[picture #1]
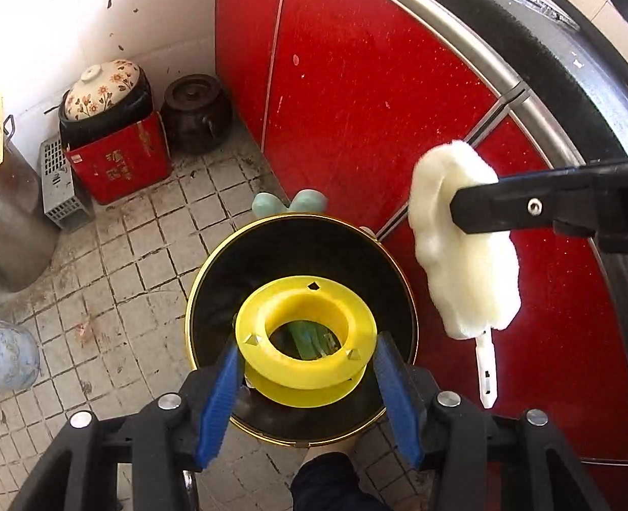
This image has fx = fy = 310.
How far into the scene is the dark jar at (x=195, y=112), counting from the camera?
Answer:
30.1 inches, roughly.
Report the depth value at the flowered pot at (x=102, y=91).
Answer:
21.6 inches, roughly.
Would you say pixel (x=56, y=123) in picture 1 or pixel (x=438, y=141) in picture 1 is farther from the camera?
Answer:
Pixel (x=56, y=123) in picture 1 is further away.
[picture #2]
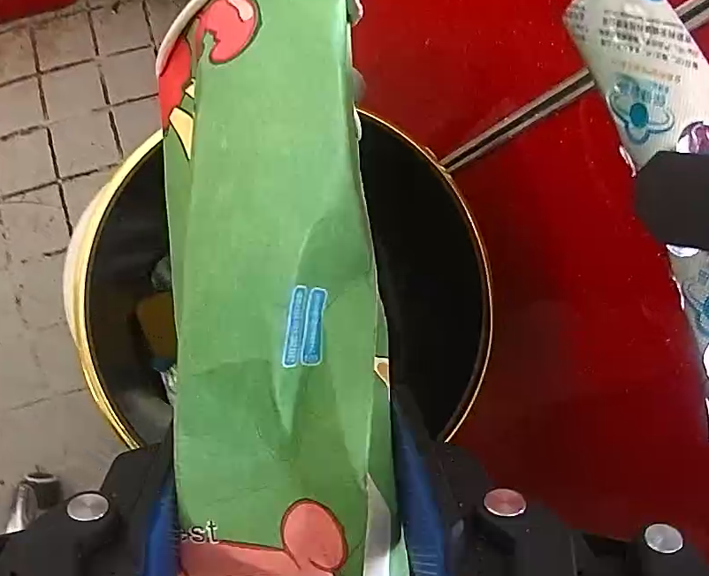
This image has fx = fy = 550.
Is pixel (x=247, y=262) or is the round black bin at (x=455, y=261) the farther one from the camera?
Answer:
The round black bin at (x=455, y=261) sits farther back.
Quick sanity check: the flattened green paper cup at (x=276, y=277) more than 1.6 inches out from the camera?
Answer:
yes
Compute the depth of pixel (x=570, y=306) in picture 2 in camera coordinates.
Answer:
It's about 15.0 inches away.
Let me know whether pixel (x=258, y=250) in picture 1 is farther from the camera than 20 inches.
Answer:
no
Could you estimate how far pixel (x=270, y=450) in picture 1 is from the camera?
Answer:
About 26.9 inches from the camera.
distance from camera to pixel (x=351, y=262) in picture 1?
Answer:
The camera is 15.6 inches from pixel (x=351, y=262) in picture 1.
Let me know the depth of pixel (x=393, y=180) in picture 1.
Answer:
It's roughly 15.7 inches from the lens.
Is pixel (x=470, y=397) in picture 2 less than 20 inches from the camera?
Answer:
yes
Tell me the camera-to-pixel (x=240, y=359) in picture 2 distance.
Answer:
Roughly 3.5 inches.
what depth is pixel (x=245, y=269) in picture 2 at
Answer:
Looks like 3.6 inches.
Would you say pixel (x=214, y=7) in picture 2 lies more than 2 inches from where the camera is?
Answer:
yes
